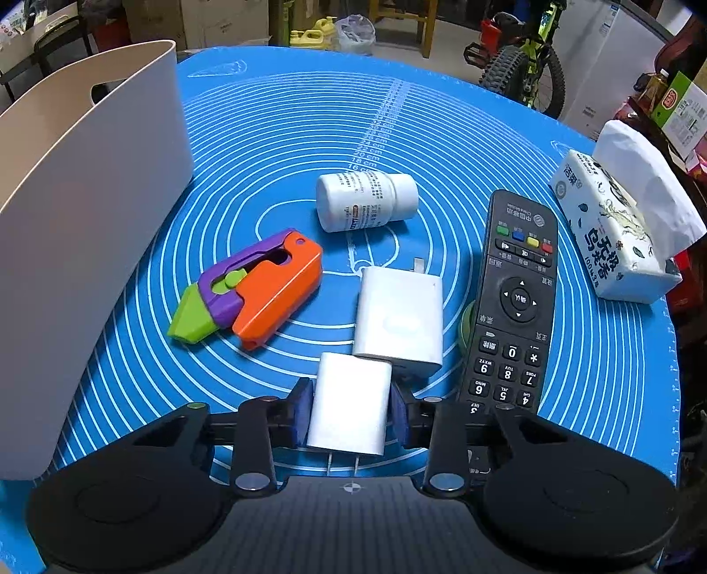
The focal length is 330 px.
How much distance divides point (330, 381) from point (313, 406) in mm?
13

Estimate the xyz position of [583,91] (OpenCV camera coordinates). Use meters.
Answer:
(0.900, -0.856, 0.832)

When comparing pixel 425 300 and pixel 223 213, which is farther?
pixel 223 213

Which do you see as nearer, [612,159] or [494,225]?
[494,225]

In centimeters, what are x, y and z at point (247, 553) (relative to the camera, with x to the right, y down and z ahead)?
(-1.6, 3.7, 3.8)

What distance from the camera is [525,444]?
0.213 ft

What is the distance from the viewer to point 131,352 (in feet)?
0.552

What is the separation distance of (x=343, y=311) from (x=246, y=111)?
0.811 feet

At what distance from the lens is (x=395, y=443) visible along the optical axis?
0.525 feet

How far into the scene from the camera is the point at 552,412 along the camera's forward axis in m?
0.173

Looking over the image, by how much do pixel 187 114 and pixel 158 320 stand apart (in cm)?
25.0

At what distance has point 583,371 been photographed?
0.186m

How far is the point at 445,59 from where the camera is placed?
148.4 centimetres

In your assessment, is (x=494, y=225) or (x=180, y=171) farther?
(x=180, y=171)

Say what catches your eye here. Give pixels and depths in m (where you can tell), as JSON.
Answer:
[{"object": "white pill bottle", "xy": [365, 201], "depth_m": 0.190}, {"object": "tissue pack", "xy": [619, 225], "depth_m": 0.185}, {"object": "bin", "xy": [80, 212], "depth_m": 0.116}, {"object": "black remote", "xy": [515, 305], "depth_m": 0.160}, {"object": "blue mat", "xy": [287, 133], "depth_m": 0.266}, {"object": "bicycle", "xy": [522, 71]}]

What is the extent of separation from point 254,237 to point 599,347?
0.262 metres

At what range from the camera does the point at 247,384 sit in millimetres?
169

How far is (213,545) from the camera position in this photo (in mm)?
39
